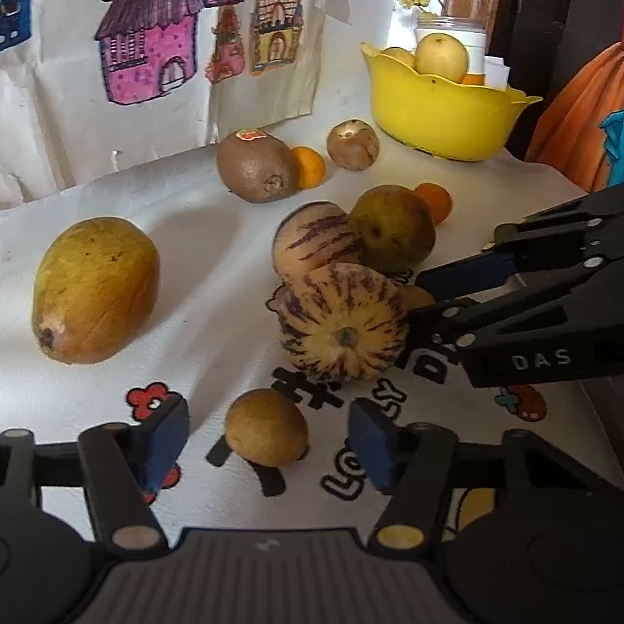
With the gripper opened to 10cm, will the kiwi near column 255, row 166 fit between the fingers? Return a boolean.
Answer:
True
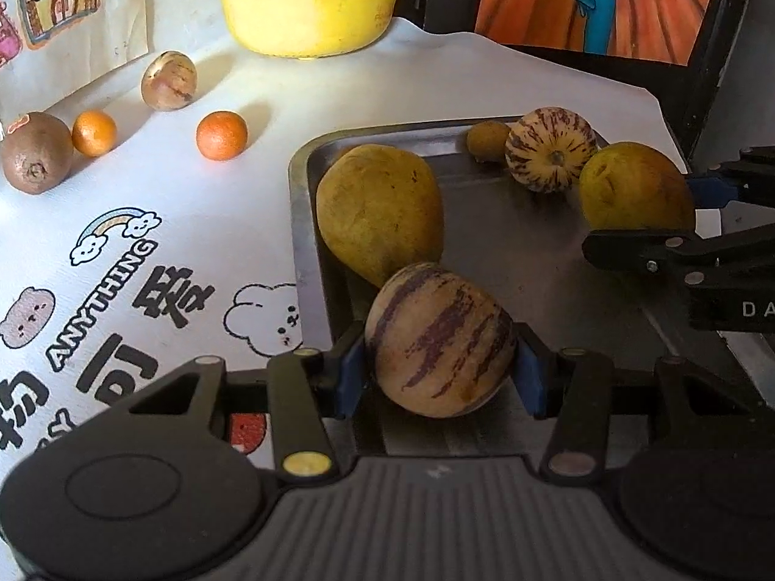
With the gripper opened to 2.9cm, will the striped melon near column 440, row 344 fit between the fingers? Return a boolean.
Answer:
False
